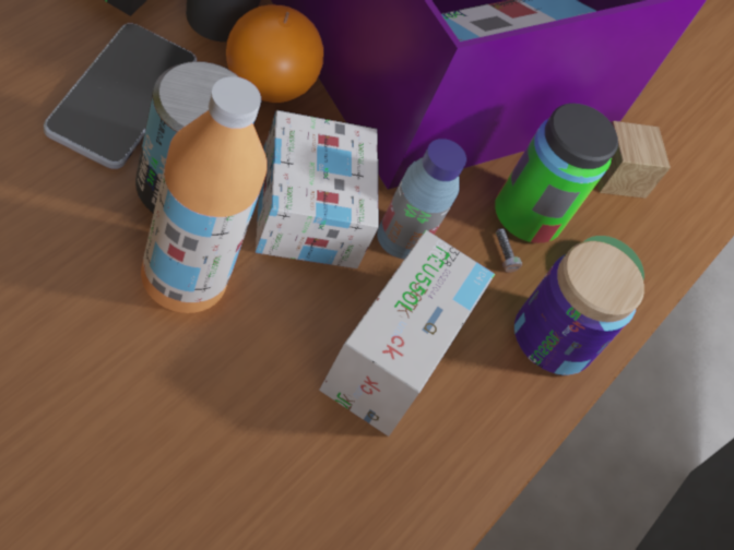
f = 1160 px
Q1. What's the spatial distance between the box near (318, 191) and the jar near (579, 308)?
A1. 21.0 cm

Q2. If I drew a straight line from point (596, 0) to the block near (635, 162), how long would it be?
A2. 16.6 cm

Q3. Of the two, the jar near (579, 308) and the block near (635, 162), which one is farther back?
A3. The block

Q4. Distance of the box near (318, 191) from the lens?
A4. 87.0 cm

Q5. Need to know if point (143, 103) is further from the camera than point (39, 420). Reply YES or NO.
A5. YES

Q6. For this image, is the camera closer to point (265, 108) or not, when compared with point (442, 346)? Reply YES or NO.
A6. NO

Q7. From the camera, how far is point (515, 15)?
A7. 101.8 cm

